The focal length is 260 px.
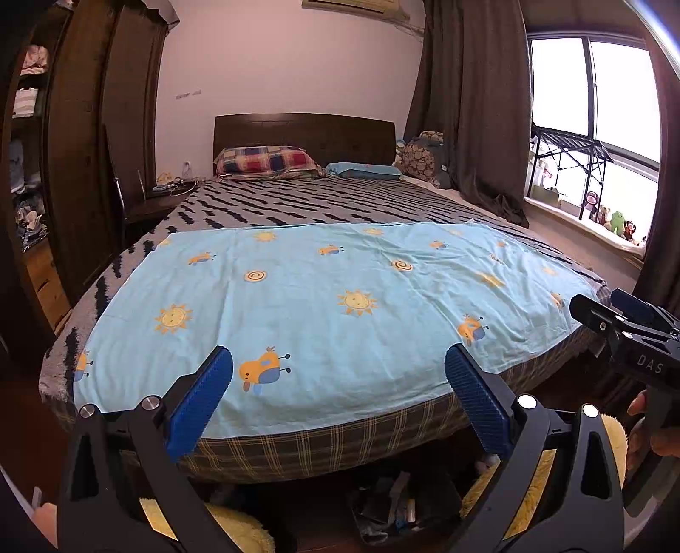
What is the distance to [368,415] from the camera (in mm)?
266

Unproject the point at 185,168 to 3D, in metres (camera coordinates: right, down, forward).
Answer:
(-1.220, -0.839, 1.690)

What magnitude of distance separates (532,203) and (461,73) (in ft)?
3.365

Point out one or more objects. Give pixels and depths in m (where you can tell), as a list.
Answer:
- dark wardrobe (85, 149)
- light blue cartoon sheet (332, 306): 0.389 m

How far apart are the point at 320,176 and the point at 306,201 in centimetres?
65.9

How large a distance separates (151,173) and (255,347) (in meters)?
2.096

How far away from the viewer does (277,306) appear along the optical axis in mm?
377

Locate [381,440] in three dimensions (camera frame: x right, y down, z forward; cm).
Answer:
(5.2, 21.1, 28.3)

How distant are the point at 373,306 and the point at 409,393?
147 millimetres

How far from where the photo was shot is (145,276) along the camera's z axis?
16.18 inches

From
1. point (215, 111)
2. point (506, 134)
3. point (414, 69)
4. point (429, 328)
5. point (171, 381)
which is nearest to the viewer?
point (171, 381)

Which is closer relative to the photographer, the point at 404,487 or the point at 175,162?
the point at 404,487

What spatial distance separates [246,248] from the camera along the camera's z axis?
1.869 feet

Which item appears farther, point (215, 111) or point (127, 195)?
point (215, 111)

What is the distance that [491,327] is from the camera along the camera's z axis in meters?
0.346

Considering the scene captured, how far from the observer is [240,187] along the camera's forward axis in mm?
1339

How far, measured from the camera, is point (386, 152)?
2.035m

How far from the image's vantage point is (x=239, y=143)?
1.695 meters
